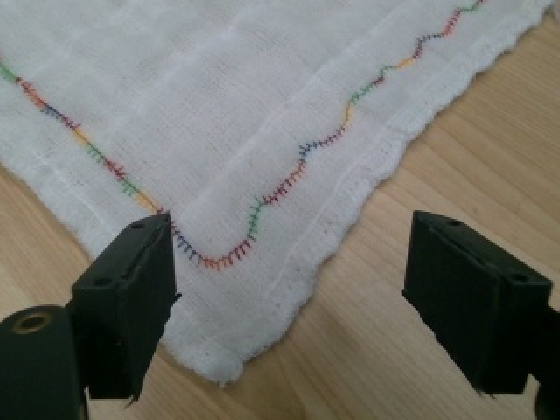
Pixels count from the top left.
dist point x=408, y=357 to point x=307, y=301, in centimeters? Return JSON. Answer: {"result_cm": 3.7}
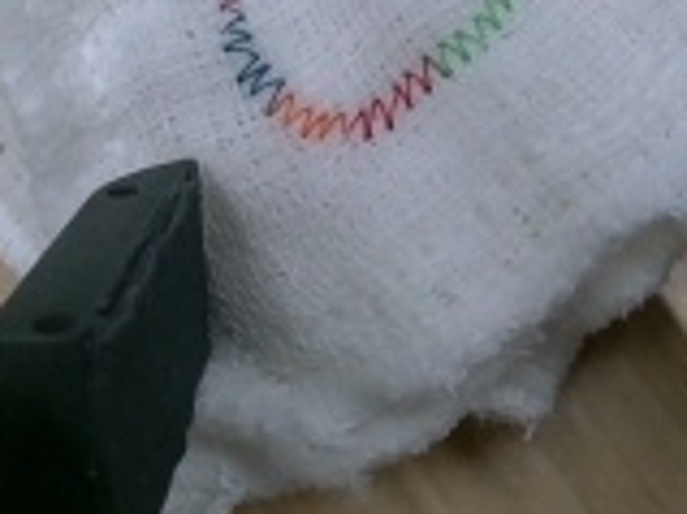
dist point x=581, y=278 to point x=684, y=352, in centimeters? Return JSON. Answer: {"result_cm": 2.0}
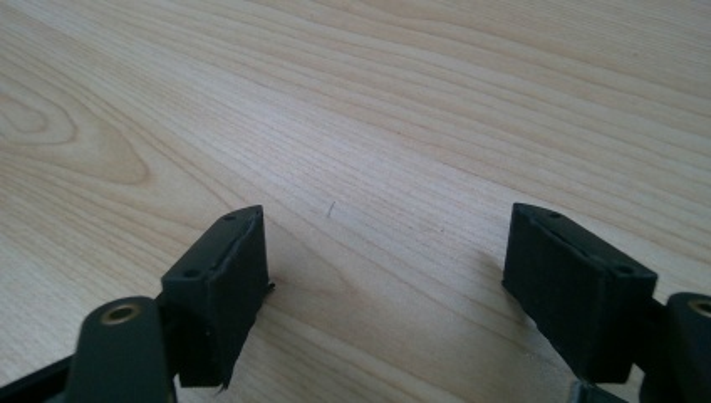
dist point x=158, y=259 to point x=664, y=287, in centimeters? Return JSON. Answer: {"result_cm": 15.0}
